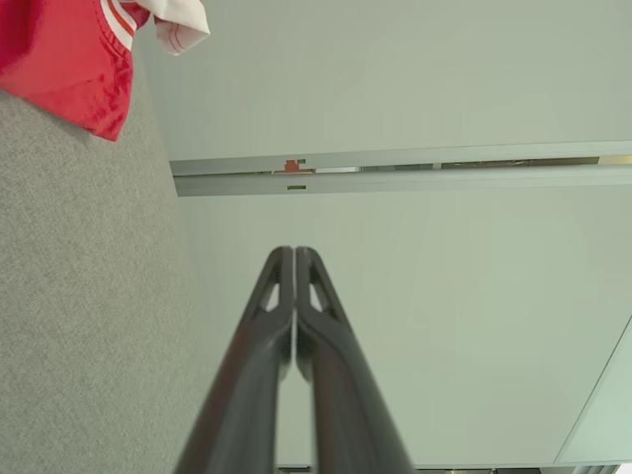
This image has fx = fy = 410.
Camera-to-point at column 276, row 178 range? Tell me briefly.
0.741 m.
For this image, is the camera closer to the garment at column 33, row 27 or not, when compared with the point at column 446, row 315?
Yep.
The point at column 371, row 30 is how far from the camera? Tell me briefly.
About 0.613 m.
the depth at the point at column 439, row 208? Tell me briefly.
Roughly 0.753 m.
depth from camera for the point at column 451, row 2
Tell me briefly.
Somewhere near 0.583 m.
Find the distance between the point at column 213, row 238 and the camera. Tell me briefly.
0.802 m.
